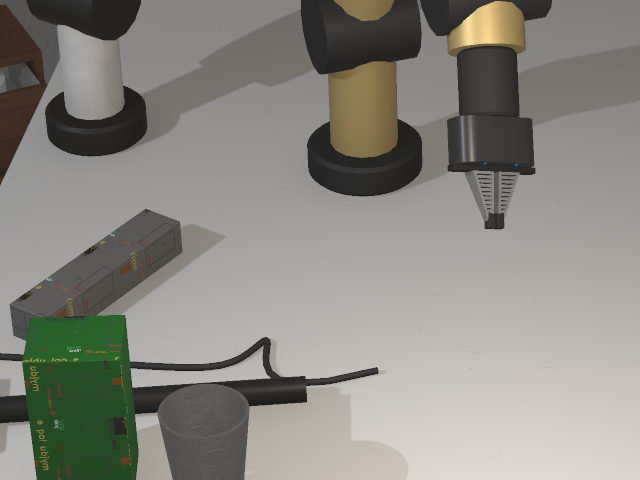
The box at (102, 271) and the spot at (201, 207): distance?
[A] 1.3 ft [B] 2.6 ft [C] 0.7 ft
[C]
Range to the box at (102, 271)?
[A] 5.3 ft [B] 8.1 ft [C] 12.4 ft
[B]
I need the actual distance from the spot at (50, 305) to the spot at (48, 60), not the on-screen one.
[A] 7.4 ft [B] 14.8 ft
[A]
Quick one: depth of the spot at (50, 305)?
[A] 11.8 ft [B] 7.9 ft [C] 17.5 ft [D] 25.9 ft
[B]
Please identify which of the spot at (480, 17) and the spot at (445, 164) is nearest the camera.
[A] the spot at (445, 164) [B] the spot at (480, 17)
[B]
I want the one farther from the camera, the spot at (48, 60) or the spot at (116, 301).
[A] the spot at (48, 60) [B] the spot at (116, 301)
[A]
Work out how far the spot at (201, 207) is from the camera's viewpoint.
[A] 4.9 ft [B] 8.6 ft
[B]
